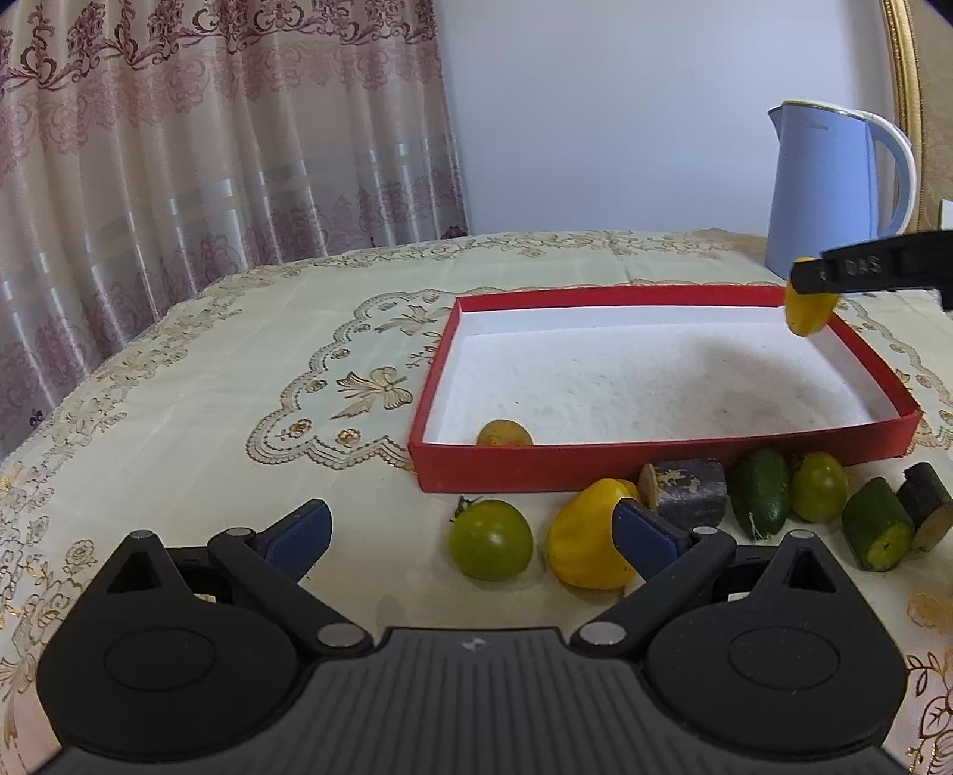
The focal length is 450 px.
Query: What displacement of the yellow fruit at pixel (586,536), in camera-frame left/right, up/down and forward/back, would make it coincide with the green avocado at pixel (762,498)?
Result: 8.7cm to the right, 0.7cm up and 0.6cm forward
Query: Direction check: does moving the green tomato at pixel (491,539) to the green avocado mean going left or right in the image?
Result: right
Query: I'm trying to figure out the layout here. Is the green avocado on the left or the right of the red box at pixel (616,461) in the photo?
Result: right
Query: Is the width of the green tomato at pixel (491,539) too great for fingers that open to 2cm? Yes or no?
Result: yes
